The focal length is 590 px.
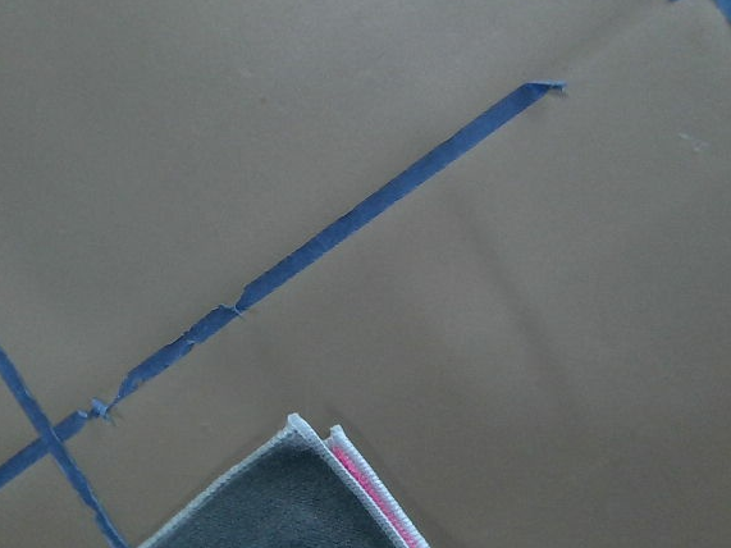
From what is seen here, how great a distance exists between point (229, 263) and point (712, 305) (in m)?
0.23

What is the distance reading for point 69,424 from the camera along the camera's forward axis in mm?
324

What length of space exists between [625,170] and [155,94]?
9.20 inches

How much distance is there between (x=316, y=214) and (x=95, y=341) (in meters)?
0.14

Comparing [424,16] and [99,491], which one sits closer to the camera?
[424,16]

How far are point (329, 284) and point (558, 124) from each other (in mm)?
132

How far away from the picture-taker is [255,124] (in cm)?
29.5

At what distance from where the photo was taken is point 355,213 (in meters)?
0.29

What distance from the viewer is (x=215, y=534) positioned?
31.2 cm

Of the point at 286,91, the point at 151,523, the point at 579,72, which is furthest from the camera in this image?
the point at 151,523

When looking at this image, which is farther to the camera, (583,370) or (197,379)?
(197,379)

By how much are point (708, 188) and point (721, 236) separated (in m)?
0.02

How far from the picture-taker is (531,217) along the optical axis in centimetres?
27.6

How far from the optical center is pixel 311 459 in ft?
0.99

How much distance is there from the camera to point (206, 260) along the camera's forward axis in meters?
0.30

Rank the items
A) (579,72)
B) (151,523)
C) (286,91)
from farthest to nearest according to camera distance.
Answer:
(151,523) → (286,91) → (579,72)

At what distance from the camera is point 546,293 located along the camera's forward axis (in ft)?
0.91

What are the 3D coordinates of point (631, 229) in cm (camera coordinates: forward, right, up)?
(26.9, 12.1, 2.0)

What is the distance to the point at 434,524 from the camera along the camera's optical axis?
0.29m

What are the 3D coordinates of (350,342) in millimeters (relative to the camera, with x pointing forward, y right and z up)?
(295, -8, -34)

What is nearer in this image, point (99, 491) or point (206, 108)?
point (206, 108)

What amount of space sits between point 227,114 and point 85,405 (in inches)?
6.85

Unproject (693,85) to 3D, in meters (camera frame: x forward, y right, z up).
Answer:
(0.261, 0.146, 0.084)
